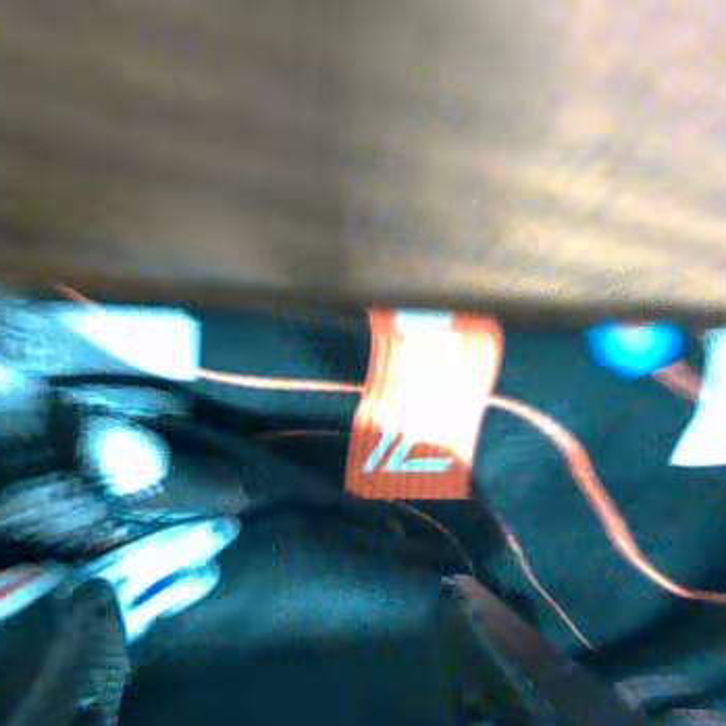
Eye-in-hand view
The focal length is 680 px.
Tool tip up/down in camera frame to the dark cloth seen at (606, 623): down
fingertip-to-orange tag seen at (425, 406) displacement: right: 1.2 inches, up: 0.3 inches, forward: 1.9 inches
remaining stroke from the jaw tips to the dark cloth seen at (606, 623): 2.0 inches
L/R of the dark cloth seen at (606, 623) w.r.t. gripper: right
